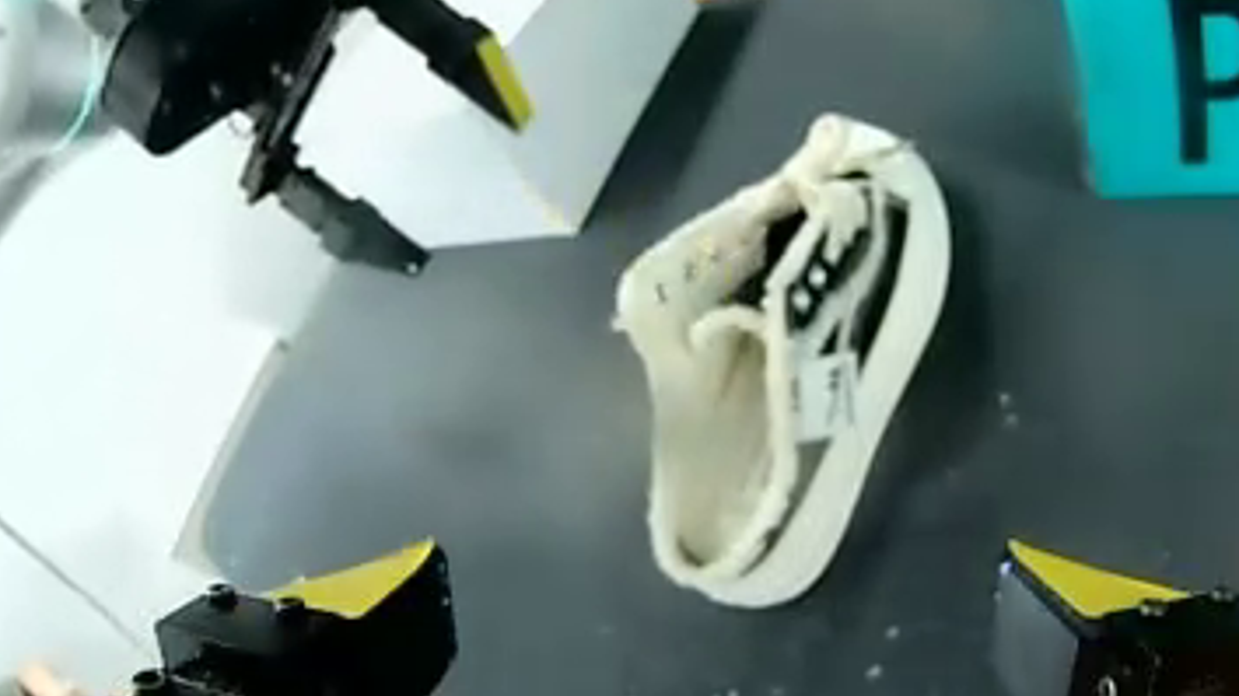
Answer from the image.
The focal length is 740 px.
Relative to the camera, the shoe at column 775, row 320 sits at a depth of 28.8cm.
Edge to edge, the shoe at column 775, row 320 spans 13.9cm.
